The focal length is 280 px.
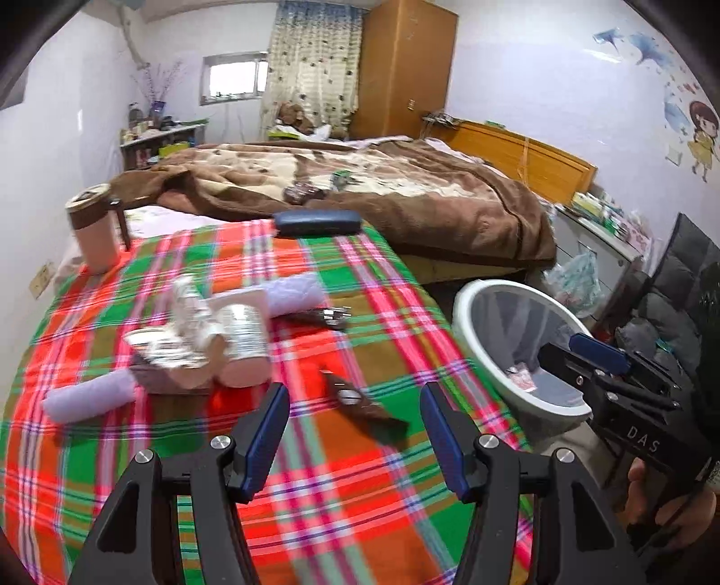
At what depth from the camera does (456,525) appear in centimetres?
13.9

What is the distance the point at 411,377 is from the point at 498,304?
0.24 meters

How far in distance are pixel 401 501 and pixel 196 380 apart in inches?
6.13

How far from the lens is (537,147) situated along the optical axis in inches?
42.10

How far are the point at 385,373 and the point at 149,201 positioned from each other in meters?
0.87

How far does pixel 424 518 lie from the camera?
145mm

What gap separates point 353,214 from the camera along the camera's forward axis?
0.44 m

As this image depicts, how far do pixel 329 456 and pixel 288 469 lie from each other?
3.1 cm

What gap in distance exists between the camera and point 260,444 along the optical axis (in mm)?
77

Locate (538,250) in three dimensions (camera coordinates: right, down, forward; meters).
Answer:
(0.701, -0.252, 0.883)

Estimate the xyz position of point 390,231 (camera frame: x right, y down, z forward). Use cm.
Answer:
(8.6, -21.8, 69.2)

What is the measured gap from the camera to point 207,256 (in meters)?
0.35

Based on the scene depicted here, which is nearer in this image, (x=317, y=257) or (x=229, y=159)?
(x=317, y=257)

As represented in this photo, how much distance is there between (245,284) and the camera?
308 mm

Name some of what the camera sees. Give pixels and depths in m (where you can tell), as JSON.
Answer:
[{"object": "pink tumbler", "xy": [92, 230]}, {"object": "brown blanket", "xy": [404, 198], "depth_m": 0.750}, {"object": "plastic bag", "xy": [575, 279], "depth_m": 0.776}, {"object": "brown wrapper", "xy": [360, 405], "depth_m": 0.194}, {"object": "white trash bin", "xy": [476, 333]}, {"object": "dark blue case", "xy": [317, 223], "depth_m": 0.416}]

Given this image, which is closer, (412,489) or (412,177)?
(412,489)

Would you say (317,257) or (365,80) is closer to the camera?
(317,257)

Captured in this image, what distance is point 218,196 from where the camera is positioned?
69.4 cm
